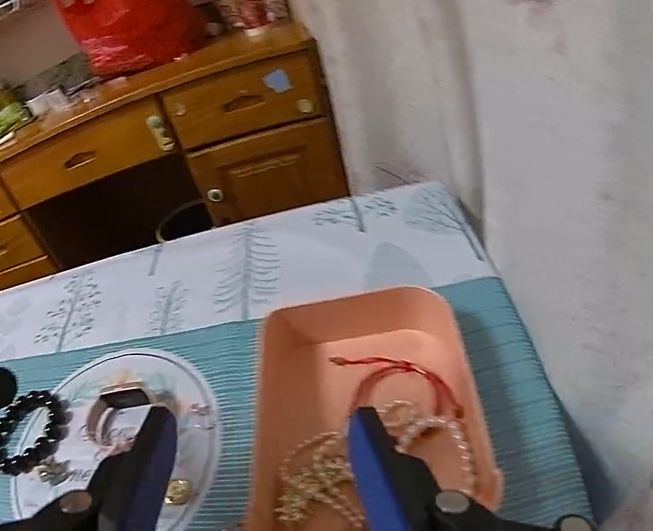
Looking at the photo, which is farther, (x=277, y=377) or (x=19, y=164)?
(x=19, y=164)

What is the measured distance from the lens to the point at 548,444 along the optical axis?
0.24 m

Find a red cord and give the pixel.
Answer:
[392, 375]

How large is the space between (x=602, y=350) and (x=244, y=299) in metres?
0.29

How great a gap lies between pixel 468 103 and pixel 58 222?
1.18 m

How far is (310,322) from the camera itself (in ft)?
1.04

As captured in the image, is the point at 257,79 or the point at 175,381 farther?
the point at 257,79

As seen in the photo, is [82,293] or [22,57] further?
[22,57]

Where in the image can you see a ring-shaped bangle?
(116, 417)

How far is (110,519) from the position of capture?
0.213 ft

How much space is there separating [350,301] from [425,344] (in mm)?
65

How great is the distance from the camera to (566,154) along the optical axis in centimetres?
18.8

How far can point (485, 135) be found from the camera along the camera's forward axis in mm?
290

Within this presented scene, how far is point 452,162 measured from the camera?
462mm

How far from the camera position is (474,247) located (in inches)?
15.07

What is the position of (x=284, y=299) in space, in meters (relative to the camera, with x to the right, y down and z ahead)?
(-0.036, 0.030, 0.379)

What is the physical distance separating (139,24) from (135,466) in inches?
42.34

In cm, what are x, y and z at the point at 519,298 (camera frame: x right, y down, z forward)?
(14.9, 2.3, 31.4)

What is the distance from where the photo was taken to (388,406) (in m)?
0.28
